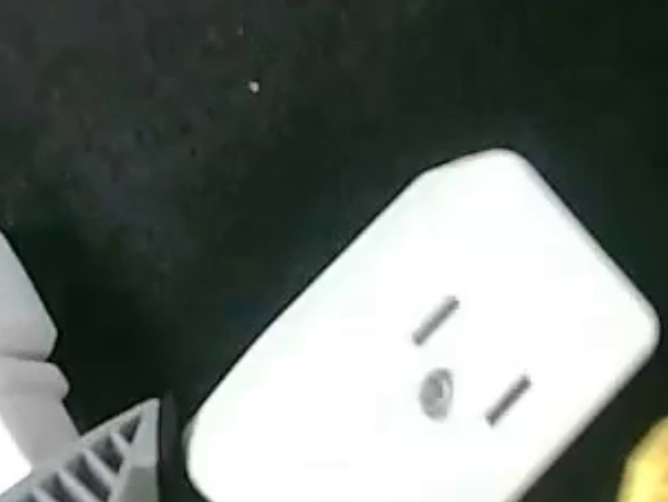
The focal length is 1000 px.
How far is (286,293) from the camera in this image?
0.435ft

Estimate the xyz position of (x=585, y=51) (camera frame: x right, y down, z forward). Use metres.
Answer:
(0.031, -0.024, 0.129)

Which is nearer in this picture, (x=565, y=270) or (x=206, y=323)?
(x=565, y=270)

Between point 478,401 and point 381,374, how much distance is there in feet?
0.033

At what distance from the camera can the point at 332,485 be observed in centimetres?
10.6

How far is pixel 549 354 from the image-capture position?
105 millimetres

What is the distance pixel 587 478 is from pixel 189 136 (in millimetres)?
68

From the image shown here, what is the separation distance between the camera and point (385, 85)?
131 millimetres

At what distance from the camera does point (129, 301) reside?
13.4 centimetres

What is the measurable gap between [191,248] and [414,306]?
0.039m

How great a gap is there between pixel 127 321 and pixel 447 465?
2.00 inches

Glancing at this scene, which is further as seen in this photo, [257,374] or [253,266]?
[253,266]

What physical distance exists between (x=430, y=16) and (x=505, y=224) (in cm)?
3.7

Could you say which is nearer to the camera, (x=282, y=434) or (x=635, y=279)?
(x=282, y=434)

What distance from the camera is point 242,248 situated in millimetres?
133

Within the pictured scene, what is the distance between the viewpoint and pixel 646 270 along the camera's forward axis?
0.130 metres

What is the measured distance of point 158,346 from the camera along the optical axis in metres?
0.134

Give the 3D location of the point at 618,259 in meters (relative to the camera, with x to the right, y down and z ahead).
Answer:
(0.035, 0.001, 0.130)

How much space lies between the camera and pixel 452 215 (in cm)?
10.6

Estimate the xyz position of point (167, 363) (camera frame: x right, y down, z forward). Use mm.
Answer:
(-23, 15, 134)
